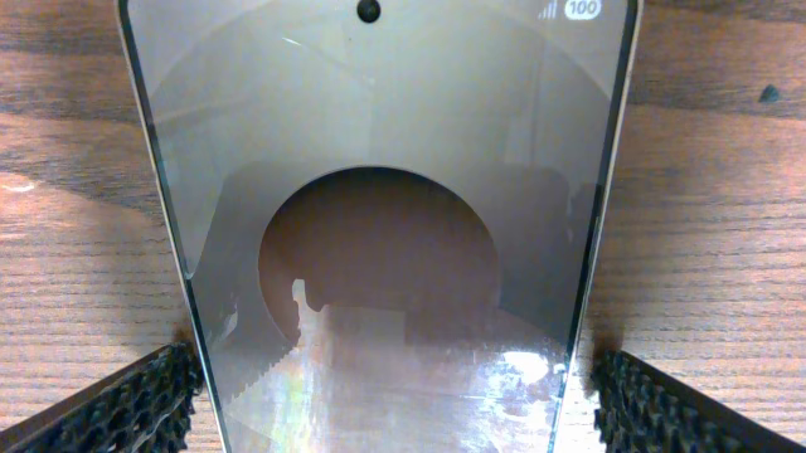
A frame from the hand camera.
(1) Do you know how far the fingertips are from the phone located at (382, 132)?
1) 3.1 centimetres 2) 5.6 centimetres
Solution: 2)
